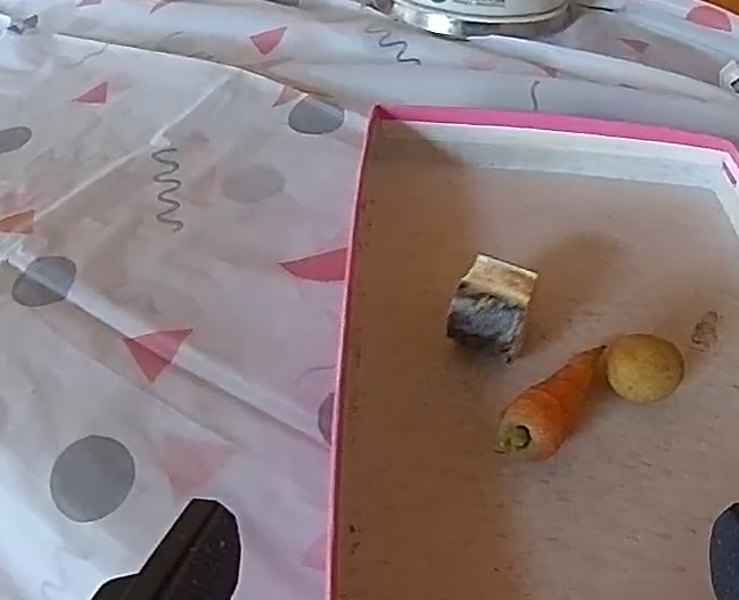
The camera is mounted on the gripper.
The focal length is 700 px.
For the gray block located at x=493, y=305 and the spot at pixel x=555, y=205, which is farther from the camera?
the spot at pixel x=555, y=205

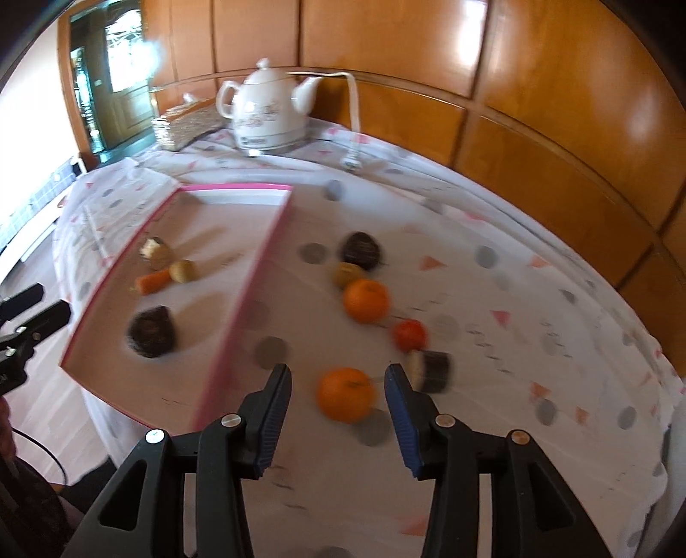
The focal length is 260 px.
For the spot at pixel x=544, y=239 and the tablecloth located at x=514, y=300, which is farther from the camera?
the spot at pixel x=544, y=239

